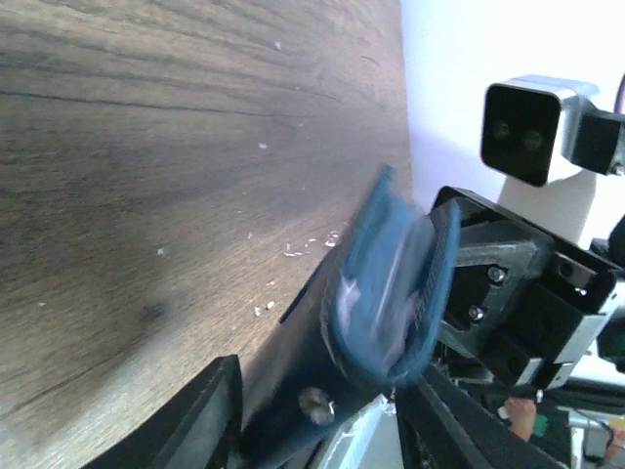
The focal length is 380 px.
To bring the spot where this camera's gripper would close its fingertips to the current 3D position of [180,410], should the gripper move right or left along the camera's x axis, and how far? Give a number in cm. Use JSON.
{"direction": "left", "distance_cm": 2.4}

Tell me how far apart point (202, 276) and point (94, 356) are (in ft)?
0.213

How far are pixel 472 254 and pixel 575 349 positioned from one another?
6.3 centimetres

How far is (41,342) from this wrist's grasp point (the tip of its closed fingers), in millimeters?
98

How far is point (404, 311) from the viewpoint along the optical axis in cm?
7.7

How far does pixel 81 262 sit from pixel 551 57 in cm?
71.5

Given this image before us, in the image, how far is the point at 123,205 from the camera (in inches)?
6.15

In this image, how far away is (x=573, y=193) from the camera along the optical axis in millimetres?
175

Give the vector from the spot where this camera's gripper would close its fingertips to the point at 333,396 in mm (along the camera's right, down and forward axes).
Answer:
(3, -4, -22)

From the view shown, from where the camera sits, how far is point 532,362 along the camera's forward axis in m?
0.166

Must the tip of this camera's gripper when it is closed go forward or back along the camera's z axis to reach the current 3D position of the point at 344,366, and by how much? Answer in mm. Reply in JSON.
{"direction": "back", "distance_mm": 27}

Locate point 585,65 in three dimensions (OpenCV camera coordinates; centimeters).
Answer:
(41.7, -26.6, 58.6)

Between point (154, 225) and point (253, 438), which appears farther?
point (154, 225)

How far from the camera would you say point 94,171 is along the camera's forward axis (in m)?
0.144

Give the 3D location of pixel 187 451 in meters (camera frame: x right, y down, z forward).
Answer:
(-0.020, 0.032, 0.057)

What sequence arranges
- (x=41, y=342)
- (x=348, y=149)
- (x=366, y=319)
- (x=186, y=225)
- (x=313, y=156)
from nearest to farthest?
1. (x=366, y=319)
2. (x=41, y=342)
3. (x=186, y=225)
4. (x=313, y=156)
5. (x=348, y=149)

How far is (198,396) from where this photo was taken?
6.9 cm

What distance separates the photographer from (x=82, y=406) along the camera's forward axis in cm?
13.9

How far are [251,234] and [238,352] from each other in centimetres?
7.1

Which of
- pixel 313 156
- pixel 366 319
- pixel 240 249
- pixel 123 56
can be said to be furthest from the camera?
pixel 313 156

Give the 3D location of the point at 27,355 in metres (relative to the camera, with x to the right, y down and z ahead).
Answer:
(-0.094, 0.038, 0.123)

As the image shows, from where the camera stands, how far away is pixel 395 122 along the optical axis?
580 millimetres

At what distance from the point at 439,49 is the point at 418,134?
0.146m

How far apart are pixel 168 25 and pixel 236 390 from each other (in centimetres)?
17.1

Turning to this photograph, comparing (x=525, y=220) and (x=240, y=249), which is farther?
(x=240, y=249)

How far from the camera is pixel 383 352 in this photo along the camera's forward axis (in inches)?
2.76

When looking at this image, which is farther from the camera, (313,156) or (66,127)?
(313,156)
